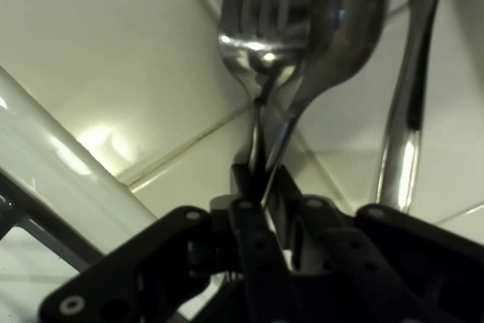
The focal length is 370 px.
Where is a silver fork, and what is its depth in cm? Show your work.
Location: (265, 6)
Opposite edges: (224, 63), (300, 67)
Size in pixels = sqrt((300 - 224)**2 + (67 - 63)**2) = 76 px
Real size ~ 2.6 cm
Depth = focal length * real size / size in pixels = 370 * 2.6 / 76 = 12.7 cm
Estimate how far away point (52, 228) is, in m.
0.20
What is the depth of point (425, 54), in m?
0.15
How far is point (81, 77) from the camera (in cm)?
15.4
